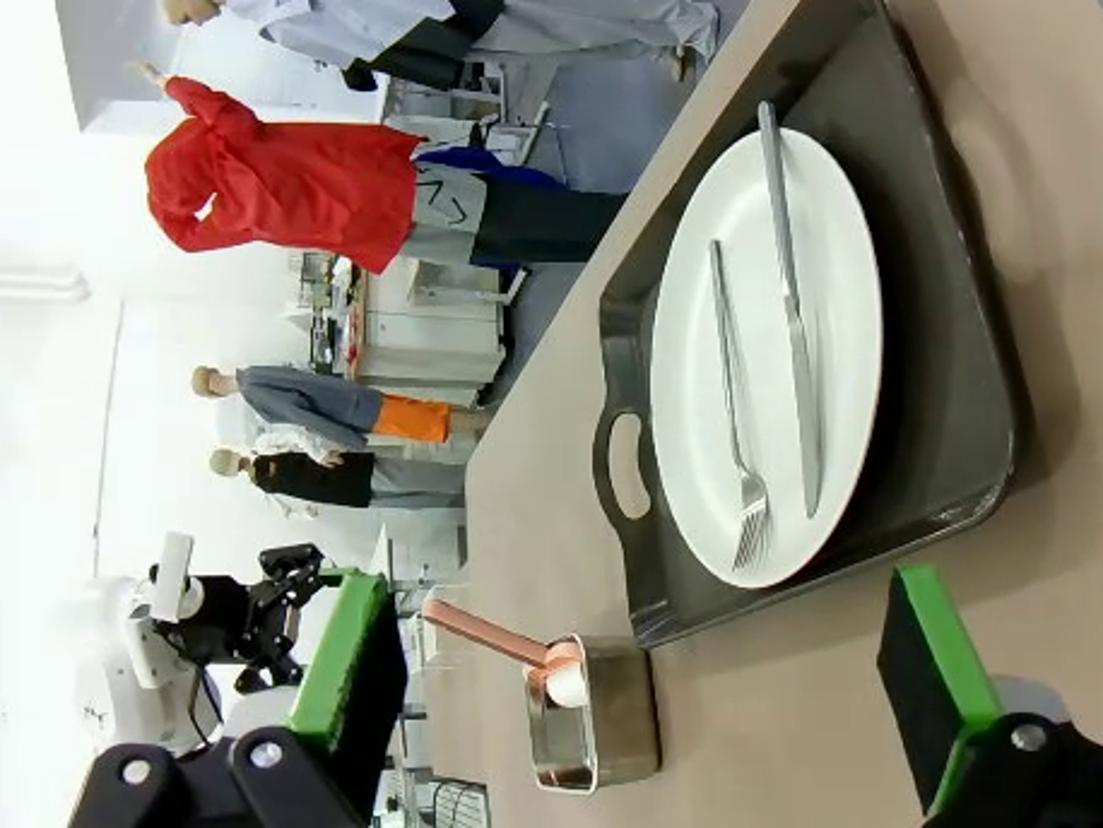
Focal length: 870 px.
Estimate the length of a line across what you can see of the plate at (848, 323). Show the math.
Physical size ≈ 25.8 cm
Edge pixels: (741, 588), (792, 131)
Size in the image = √((792 - 741)² + (588 - 131)²) = 460 px
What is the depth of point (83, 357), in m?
4.853
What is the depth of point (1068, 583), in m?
0.300
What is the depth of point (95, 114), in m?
3.860
